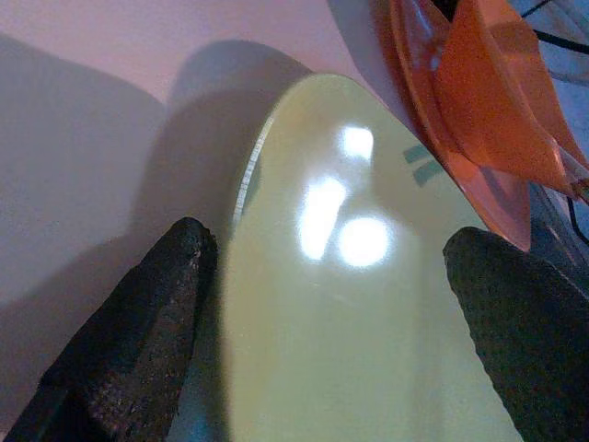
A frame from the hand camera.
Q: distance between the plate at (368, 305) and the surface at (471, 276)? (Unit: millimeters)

63mm

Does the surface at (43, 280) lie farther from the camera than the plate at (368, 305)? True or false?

false

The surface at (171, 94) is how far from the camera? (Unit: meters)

0.116m

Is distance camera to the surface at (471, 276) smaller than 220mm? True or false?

true

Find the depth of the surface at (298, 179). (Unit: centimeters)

13.2cm

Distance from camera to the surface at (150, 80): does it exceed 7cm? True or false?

true

